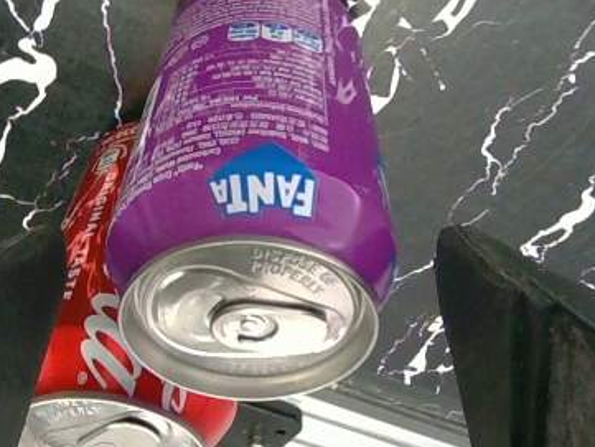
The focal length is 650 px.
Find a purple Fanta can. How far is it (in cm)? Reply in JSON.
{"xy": [249, 254], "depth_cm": 12.4}
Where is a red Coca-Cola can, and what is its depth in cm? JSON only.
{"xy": [111, 432], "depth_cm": 16.4}
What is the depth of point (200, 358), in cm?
14.5
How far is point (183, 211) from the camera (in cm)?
12.5
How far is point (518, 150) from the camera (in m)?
0.248
